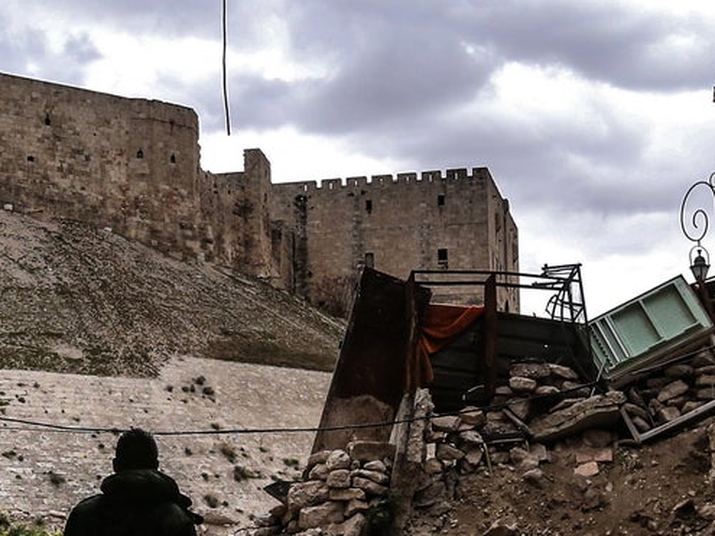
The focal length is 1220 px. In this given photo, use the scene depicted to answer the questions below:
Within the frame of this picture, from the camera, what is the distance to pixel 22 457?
2592cm

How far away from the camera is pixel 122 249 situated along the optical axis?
48250 mm

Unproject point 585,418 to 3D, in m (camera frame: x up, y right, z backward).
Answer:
(-1.56, 2.31, -13.06)

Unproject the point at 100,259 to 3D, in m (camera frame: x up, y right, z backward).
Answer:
(0.35, -9.75, -45.77)

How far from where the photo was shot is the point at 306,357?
42.0 meters

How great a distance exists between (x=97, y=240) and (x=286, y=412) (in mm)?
15858

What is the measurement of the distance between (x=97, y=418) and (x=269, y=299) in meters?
20.9

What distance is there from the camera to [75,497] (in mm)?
24573

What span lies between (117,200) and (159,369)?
1636 cm

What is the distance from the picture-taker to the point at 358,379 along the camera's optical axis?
1519 cm

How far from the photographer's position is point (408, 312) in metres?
15.0

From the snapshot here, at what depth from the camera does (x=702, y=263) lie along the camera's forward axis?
15.1 meters

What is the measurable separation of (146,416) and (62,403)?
2381mm

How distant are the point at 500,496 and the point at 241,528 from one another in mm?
13717

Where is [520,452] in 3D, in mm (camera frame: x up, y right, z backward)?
(-1926, 1662, -13018)

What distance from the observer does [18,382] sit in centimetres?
3021

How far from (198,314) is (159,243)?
7.48m

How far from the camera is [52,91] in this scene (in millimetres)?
49005
